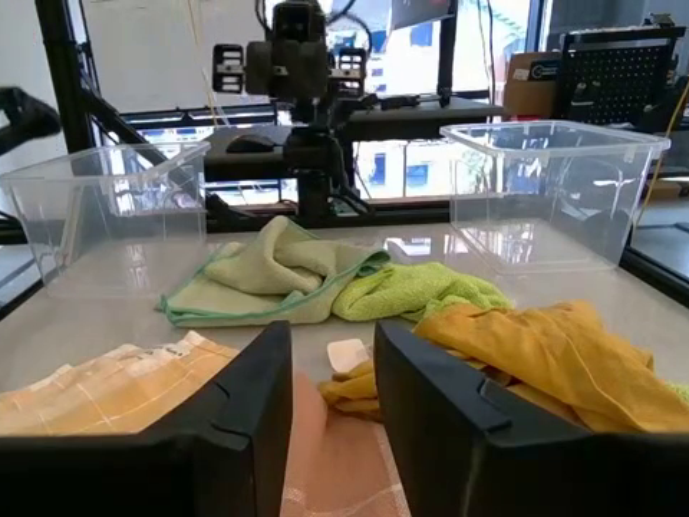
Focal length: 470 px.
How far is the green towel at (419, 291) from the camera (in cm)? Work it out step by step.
True span ≈ 15.2 cm
Edges: (340, 295), (497, 288)
Apparent span = √((497 − 340)² + (295 − 288)²) = 157 px
Depth = focal length × true span / apparent span = 470 × 15.2 / 157 = 45.5 cm
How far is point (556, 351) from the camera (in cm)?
27.5
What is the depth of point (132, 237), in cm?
50.8
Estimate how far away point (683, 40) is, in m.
2.183
